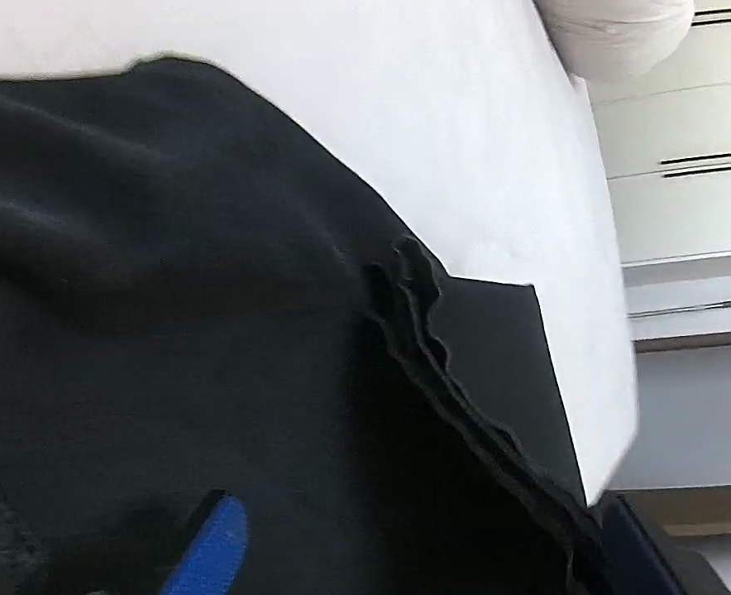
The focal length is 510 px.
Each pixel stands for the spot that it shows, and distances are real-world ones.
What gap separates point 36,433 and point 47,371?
0.015 m

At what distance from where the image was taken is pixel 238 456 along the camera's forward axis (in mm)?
154

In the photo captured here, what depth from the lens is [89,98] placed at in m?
0.122

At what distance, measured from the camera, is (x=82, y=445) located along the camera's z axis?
0.110 meters

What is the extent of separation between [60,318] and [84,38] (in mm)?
86

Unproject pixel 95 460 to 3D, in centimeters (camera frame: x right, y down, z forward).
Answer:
(-7.0, 3.8, 11.2)

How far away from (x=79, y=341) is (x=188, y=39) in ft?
0.371

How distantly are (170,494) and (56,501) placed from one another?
0.036 meters

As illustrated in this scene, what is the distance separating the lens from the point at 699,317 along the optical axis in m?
2.371

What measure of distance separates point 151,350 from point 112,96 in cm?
7.5

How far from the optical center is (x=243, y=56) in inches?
7.21

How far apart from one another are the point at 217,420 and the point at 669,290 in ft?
9.411

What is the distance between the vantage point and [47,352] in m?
0.106

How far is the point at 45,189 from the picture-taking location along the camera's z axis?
4.17 inches

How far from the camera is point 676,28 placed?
763 mm

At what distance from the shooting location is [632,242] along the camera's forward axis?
2.427 meters

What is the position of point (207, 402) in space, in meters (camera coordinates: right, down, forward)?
(-0.049, 0.030, 0.147)

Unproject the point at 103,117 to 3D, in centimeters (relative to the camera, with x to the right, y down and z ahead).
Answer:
(-7.5, -5.2, 12.5)
